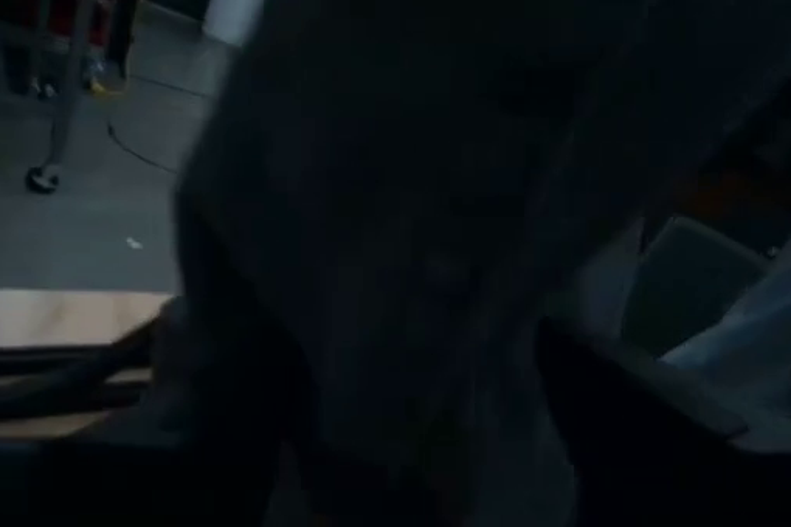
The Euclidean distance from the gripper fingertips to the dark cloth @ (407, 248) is 2.9 centimeters.
